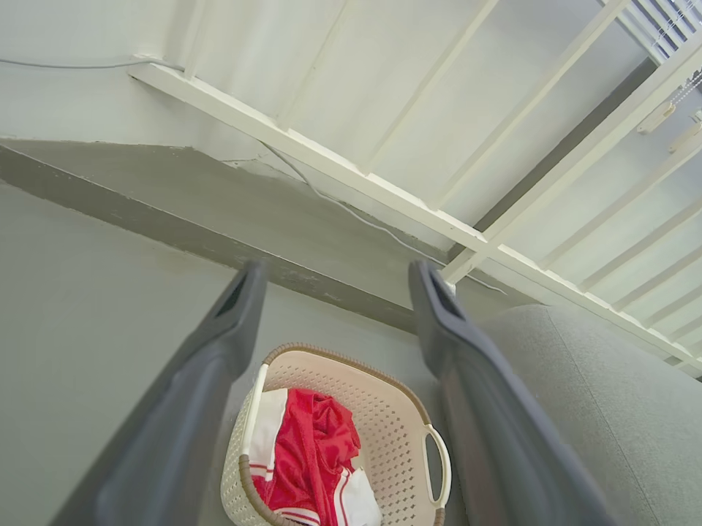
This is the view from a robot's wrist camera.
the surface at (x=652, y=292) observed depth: 114.1 centimetres
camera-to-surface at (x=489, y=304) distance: 114.1 centimetres
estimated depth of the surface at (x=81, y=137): 62.2 centimetres
